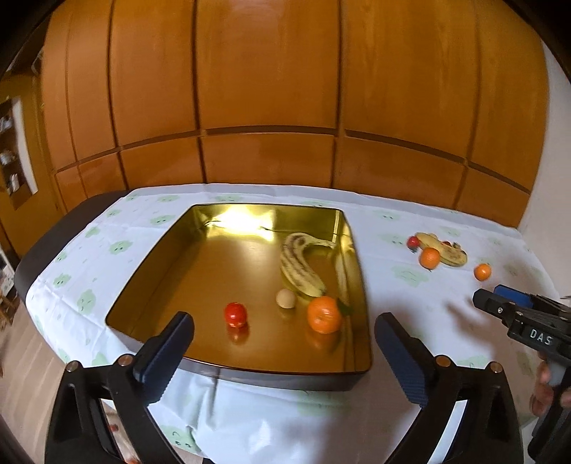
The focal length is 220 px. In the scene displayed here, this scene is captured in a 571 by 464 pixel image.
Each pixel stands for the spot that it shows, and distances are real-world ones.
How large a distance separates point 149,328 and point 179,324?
199mm

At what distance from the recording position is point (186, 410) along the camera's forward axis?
0.159 meters

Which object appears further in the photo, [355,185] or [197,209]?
[355,185]

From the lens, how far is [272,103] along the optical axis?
0.455m

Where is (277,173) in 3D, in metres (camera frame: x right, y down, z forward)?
(-0.018, -0.205, 0.573)

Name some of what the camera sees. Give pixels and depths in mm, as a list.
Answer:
- gold tray (150,271): 268 mm

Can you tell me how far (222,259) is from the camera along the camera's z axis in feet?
1.113

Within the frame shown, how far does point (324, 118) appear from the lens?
1.505ft

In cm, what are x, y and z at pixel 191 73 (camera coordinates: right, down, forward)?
(-25.0, -47.7, 41.5)

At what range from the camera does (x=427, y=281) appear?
1.000ft

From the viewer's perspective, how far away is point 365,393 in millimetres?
176

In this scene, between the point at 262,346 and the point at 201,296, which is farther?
the point at 201,296

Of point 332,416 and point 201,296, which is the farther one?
point 201,296

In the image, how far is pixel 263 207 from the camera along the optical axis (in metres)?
0.376

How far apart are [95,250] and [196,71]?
20.54 inches

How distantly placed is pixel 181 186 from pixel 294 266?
503 millimetres

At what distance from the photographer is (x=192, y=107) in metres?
0.482

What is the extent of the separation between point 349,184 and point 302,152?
0.151m
